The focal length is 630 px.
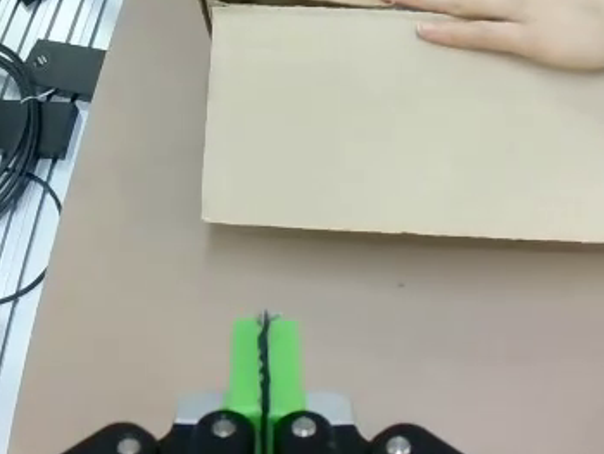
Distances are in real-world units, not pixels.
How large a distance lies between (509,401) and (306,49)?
24.4 centimetres

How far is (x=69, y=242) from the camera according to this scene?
0.40 m

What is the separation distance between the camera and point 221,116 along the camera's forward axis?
0.33m

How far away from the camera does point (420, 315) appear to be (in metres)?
0.38

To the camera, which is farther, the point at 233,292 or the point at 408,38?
the point at 233,292

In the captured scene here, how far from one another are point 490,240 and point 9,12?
0.61 metres

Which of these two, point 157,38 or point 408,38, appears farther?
point 157,38

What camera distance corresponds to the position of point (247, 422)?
110 millimetres

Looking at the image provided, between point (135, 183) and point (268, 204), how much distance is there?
13.3cm

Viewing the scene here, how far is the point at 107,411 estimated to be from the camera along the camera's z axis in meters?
0.36

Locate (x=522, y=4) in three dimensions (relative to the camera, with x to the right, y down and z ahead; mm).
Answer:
(127, -123, 319)

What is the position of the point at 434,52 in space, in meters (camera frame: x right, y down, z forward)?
(0.076, -0.097, 0.335)

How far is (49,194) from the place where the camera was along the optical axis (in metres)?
0.57

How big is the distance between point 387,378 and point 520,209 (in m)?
0.13

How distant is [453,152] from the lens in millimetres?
327

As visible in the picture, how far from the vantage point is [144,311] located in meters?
0.38

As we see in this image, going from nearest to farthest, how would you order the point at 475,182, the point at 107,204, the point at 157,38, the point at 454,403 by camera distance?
the point at 475,182, the point at 454,403, the point at 107,204, the point at 157,38

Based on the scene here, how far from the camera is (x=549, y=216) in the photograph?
0.32 meters

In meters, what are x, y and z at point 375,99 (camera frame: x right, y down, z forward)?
(0.041, -0.069, 0.331)

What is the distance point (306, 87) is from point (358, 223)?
0.08m

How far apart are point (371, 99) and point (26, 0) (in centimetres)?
53.3

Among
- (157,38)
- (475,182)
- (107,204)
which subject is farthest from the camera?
(157,38)

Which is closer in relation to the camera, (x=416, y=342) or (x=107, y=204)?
(x=416, y=342)
